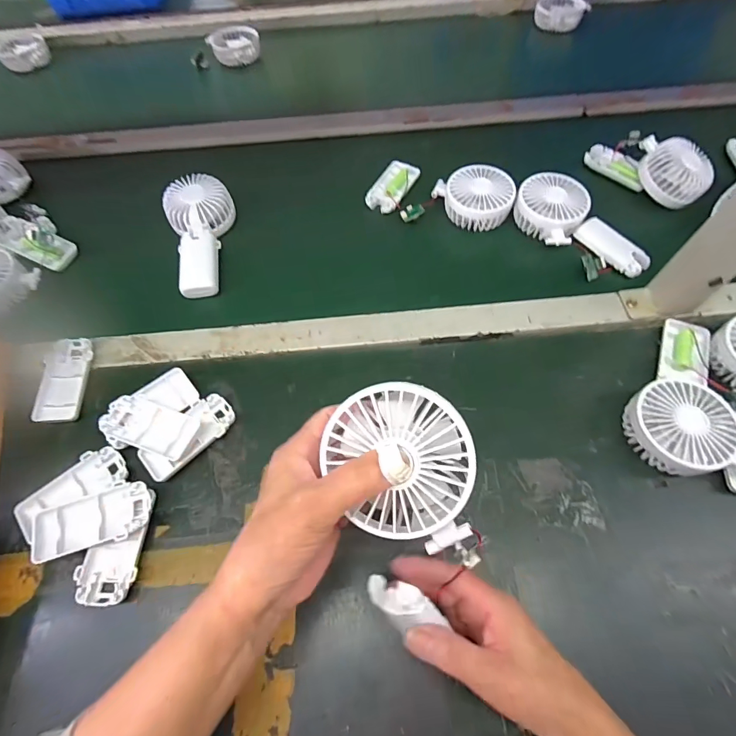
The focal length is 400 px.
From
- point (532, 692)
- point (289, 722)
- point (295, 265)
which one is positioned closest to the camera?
point (532, 692)

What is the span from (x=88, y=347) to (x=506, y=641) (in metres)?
0.492

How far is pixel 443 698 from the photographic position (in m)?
0.311

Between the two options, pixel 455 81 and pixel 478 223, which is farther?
pixel 455 81

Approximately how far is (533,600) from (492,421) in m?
0.162

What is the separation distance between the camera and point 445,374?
1.454 ft

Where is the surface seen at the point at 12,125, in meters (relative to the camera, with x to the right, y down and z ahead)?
(-0.730, -0.498, 0.823)

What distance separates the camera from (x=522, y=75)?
0.870 m

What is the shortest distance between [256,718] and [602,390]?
1.417 ft

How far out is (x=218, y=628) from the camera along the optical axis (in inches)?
8.27

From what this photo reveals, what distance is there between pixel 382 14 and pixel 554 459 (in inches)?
37.48

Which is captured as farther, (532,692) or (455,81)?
(455,81)

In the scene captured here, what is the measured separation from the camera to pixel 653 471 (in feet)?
1.263

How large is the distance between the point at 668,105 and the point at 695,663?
0.747m

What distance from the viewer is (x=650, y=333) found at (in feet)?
1.492

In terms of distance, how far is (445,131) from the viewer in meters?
0.648

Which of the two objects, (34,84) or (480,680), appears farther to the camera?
(34,84)

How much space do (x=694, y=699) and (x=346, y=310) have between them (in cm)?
59.6

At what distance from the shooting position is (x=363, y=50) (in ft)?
3.169

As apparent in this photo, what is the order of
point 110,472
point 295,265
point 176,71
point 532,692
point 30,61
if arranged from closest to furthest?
point 532,692, point 110,472, point 295,265, point 30,61, point 176,71

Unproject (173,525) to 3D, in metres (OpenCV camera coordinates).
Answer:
(-0.183, 0.148, 0.376)

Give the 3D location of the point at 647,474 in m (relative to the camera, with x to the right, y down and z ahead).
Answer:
(0.269, 0.103, 0.386)

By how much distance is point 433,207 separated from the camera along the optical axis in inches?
21.52
